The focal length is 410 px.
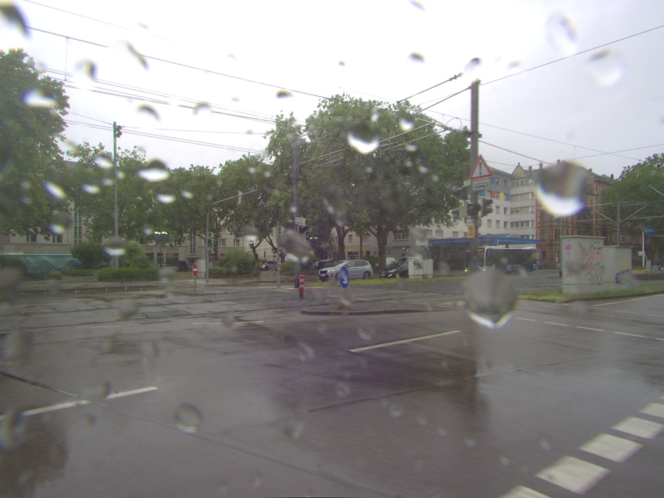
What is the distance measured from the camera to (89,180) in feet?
174

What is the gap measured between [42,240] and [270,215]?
135ft

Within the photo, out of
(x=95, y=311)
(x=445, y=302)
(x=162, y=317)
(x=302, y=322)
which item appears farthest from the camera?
(x=445, y=302)

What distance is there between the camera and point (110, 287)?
971 inches

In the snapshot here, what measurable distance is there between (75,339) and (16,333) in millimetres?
1624

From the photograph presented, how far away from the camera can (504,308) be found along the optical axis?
12.1 metres

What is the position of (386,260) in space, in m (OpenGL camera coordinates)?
(7.73, -1.59, -58.60)

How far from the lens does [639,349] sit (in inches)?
284

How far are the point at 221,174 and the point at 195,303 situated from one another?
59.6m

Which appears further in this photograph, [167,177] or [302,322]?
[167,177]

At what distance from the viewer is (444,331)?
8.44 meters

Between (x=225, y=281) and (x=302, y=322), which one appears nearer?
(x=302, y=322)

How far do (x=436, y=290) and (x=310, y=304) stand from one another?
8061mm

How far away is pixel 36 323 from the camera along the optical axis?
8.79 meters

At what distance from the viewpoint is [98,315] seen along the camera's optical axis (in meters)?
10.1

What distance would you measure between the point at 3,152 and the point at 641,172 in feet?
320

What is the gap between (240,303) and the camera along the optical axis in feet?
43.5

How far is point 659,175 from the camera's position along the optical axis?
247 ft

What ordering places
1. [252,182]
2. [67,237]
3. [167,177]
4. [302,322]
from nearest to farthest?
[302,322] < [167,177] < [252,182] < [67,237]

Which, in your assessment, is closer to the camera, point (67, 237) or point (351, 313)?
point (351, 313)

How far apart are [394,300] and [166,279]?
2292 cm

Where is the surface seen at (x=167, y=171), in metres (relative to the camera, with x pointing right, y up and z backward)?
(-24.30, 10.99, -59.21)

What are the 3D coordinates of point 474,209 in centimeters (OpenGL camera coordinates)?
(2715, 726, -7983)
